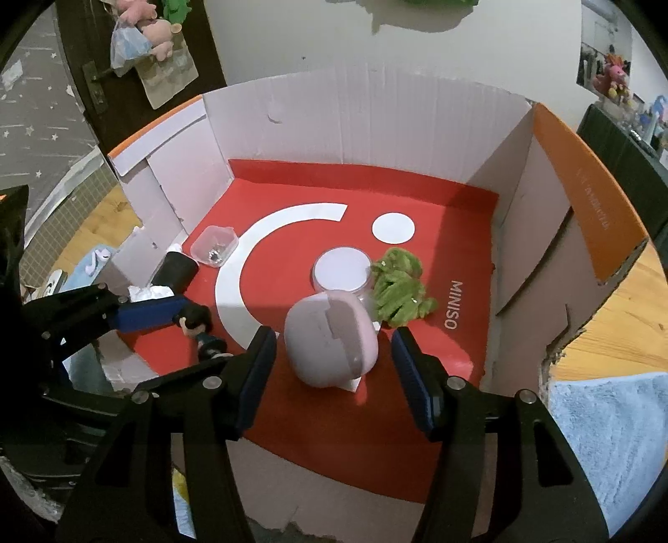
**Question:** Would a finger opening of 6 centimeters be wide enough for the bunched green fuzzy scrunchie near (398, 286)? True or false?
**Answer:** True.

**Question:** Relative to the bunched green fuzzy scrunchie near (398, 286), how far left/right, up/down and forward/back is the flat round white-lidded jar near (342, 270), using the camera's directions? I need it in cm.
**Answer:** Left by 2.7 centimeters, up by 0.8 centimeters, forward by 3.3 centimeters.

**Question:** Looking through the camera, how would the rounded pale pink case near (329, 338) have to move, left/right, up/down and forward/back, to end up at the bunched green fuzzy scrunchie near (398, 286)? I need it in cm.
**Answer:** Right by 3.5 centimeters, up by 2.4 centimeters, forward by 0.9 centimeters.

